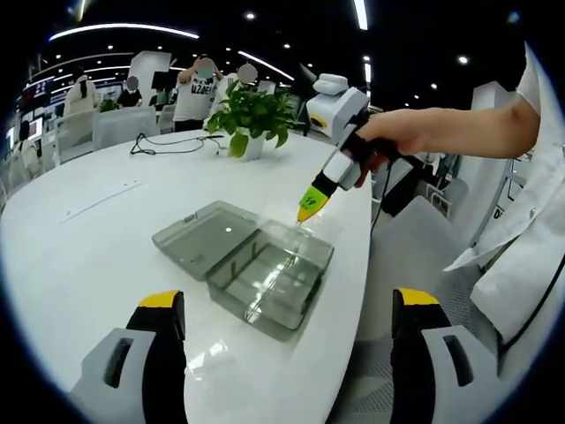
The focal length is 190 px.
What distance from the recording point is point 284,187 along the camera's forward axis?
0.55 meters

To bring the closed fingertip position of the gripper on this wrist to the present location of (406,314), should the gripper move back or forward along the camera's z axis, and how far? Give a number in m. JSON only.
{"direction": "back", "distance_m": 0.047}

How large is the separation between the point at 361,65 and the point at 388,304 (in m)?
4.98

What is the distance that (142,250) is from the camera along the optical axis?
22.8cm

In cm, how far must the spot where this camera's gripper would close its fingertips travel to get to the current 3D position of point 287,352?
11.4

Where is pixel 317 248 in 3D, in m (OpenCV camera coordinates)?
(0.049, 0.060, 0.290)

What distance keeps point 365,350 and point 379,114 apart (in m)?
0.30

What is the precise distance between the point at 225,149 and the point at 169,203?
1.618 ft

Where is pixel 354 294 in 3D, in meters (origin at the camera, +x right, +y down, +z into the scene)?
(0.108, 0.133, 0.261)

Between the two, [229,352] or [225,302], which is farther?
[225,302]

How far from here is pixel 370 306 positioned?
0.25 meters

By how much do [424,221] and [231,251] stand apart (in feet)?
1.12

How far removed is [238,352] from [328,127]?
0.29 metres

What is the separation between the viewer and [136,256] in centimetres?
21.3

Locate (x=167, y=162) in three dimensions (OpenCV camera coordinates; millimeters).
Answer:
(-418, -168, 539)

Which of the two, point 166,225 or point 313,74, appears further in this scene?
point 313,74

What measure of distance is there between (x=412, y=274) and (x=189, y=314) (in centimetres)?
32.4

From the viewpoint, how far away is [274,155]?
86.6 cm

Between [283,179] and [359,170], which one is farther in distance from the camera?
[283,179]

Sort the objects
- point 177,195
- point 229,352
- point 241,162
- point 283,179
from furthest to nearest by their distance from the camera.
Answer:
point 241,162 → point 283,179 → point 177,195 → point 229,352

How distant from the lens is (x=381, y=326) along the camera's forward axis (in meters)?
0.20

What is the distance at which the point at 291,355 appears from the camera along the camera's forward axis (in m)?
0.16

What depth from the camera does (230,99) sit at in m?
0.61

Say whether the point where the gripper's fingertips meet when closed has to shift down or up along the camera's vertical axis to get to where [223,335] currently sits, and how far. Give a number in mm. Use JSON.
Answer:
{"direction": "down", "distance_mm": 82}

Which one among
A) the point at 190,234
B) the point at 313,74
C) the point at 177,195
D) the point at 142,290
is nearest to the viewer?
the point at 142,290

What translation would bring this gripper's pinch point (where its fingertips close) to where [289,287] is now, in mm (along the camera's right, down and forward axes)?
(0, 51, 136)

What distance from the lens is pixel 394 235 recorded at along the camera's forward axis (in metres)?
0.34
